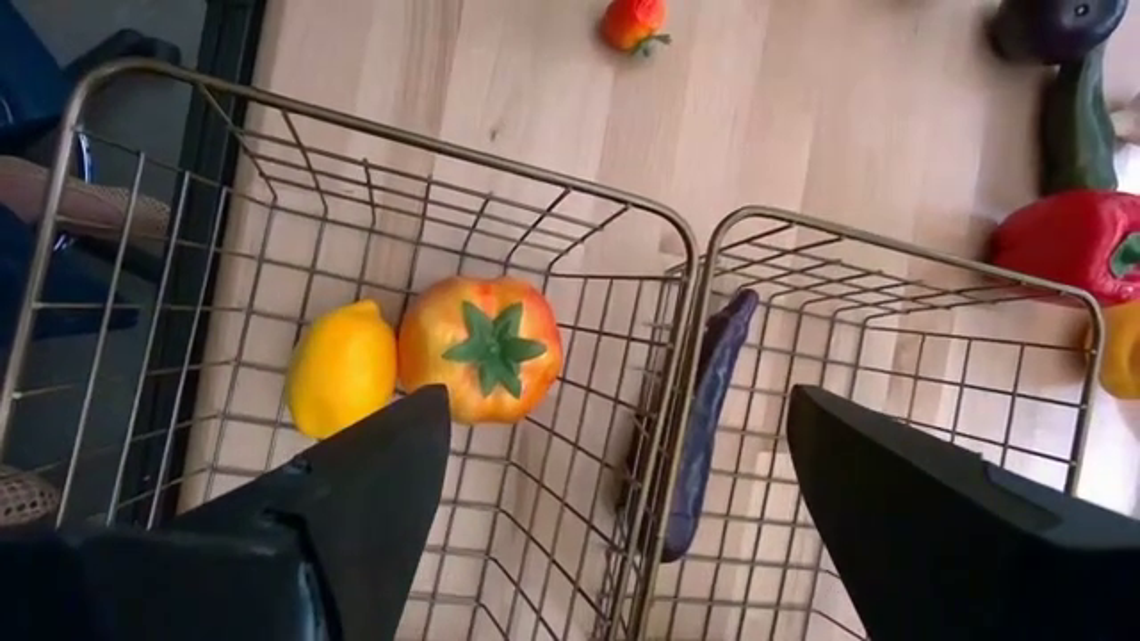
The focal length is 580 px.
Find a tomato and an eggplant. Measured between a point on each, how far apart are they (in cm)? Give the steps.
Tomato: at (481, 340), depth ≈ 27.2 cm
Eggplant: at (1046, 32), depth ≈ 37.8 cm
Gap in the image plane ≈ 41.1 cm
Depth gap = 37.8 - 27.2 = 10.6 cm
Total distance = √(gap in the image plane² + depth gap²) = √(41.1² + 10.6²) = 42.4 cm
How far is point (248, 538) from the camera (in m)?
0.055
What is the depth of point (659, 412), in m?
0.226
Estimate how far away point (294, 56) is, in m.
0.300
